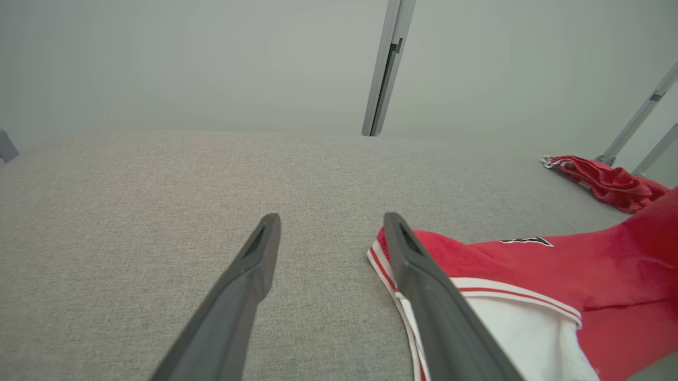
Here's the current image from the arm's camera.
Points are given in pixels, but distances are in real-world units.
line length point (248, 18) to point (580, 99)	103.3 centimetres
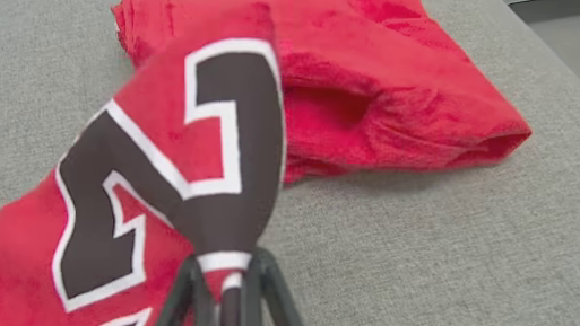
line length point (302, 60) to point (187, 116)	12.1 centimetres
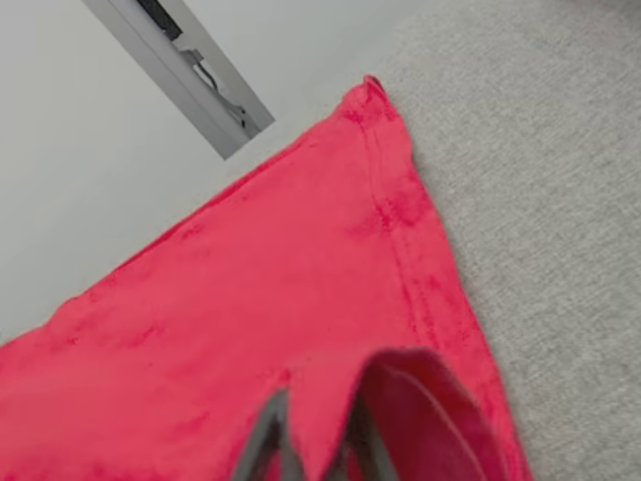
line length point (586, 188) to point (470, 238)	3.4 centimetres
